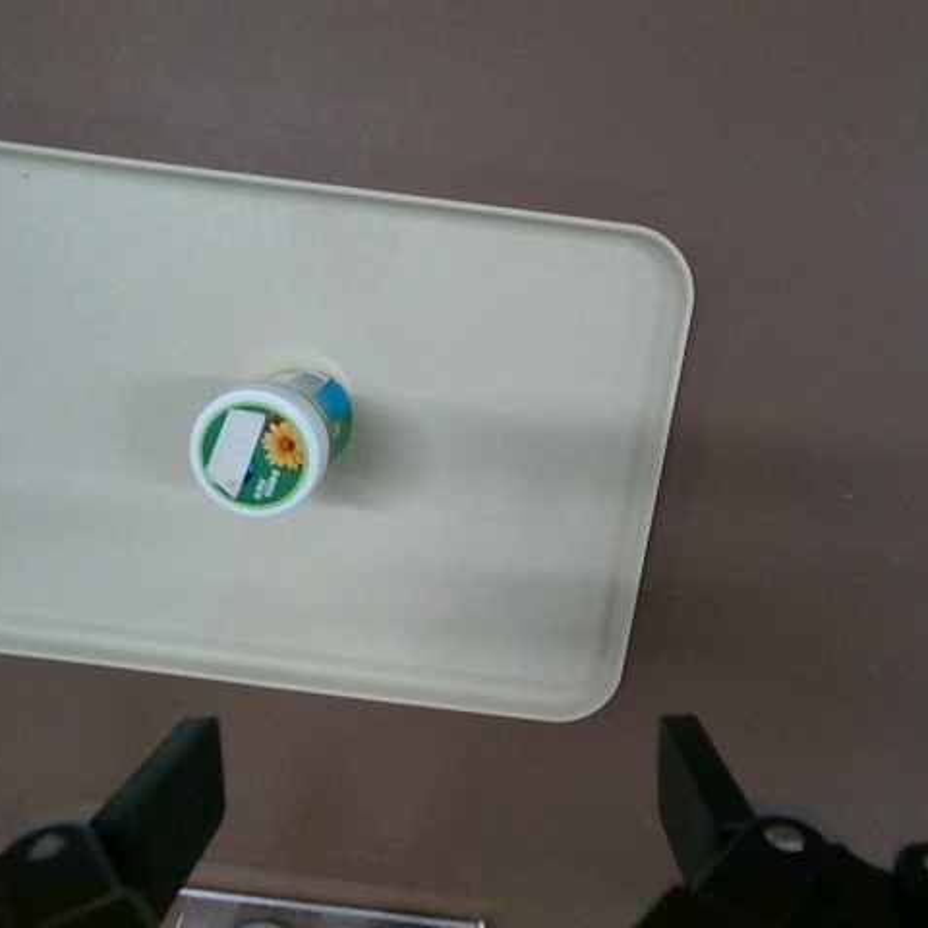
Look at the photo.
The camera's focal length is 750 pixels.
what's the in-plane offset to the orange flower from the tool tip's line left by 7.6 centimetres / up by 4.0 centimetres
how far is the tray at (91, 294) off the gripper line vertically in the hand cam up by 11.0 centimetres
How far left/right must the TCP travel to sit in line with the tray? left by 19.2 centimetres
Along the approach vector, what's the offset from the TCP to the orange flower? approximately 15.9 centimetres
